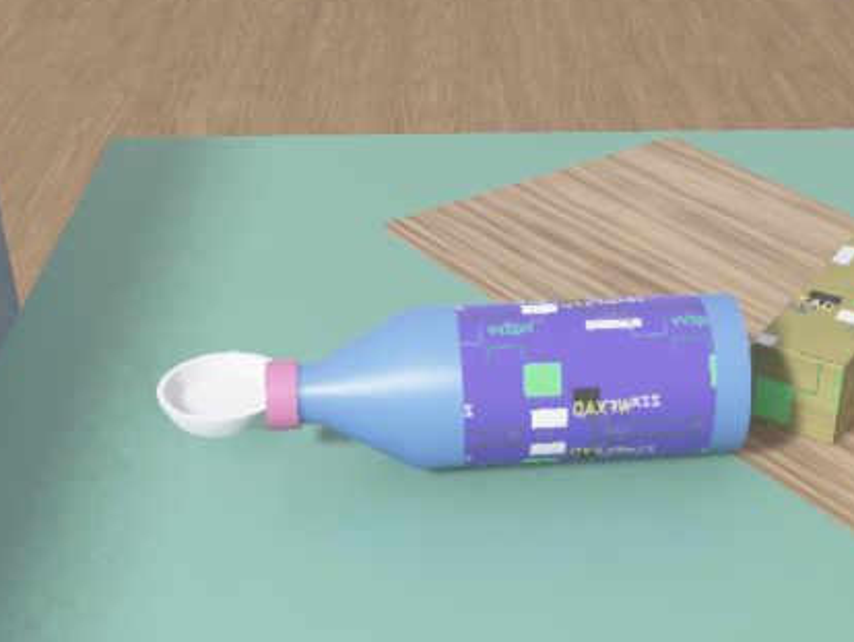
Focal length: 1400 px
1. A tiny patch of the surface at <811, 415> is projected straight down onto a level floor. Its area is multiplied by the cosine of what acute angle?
90°
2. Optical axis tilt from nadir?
61°
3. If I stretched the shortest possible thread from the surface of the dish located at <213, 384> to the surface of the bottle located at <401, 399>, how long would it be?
2 centimeters
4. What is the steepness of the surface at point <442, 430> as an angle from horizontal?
90°
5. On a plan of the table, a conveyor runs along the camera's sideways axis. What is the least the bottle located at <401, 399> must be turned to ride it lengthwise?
3°
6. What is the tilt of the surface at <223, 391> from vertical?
90°
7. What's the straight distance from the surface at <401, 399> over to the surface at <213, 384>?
14 centimeters
